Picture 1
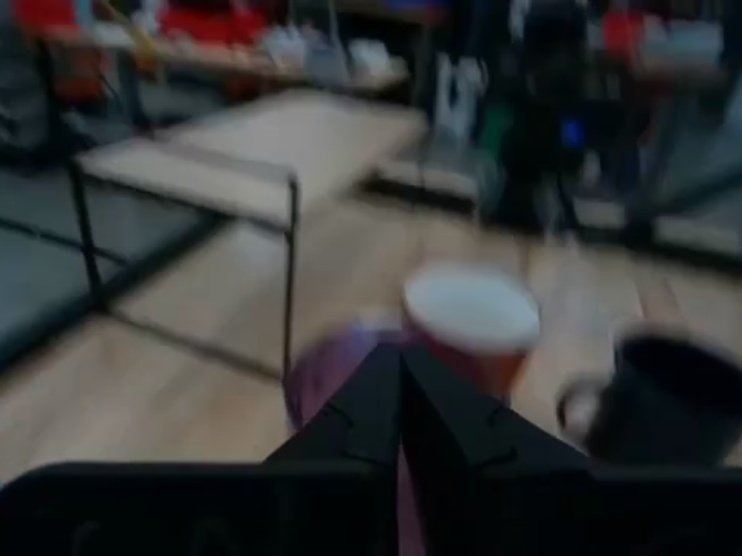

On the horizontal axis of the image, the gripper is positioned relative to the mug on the left.
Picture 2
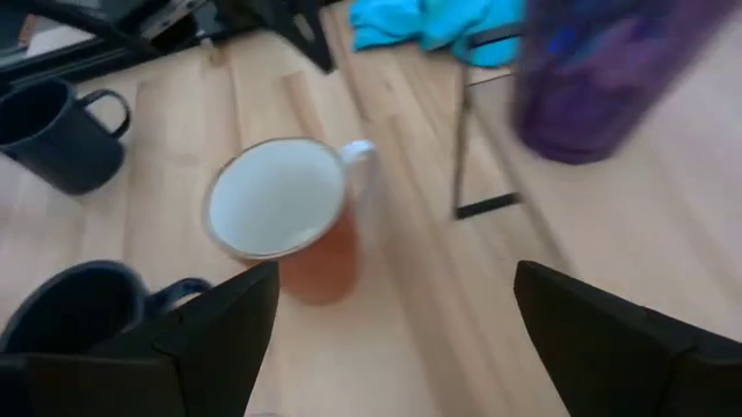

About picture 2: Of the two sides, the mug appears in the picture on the left.
